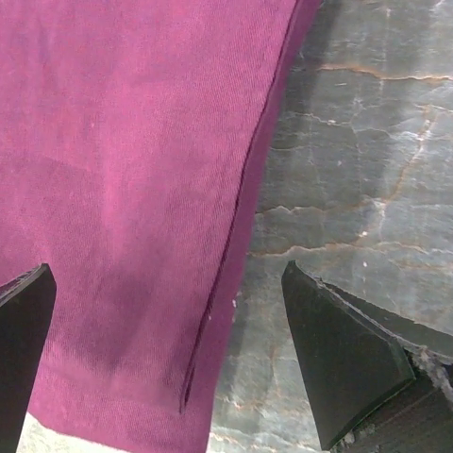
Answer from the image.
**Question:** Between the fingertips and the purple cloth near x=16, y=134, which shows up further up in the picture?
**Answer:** the purple cloth near x=16, y=134

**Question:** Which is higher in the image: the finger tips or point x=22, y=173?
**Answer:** point x=22, y=173

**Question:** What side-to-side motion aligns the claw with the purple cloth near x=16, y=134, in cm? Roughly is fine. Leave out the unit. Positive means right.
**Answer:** -8

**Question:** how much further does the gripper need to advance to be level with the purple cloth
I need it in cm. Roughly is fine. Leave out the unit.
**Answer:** 9

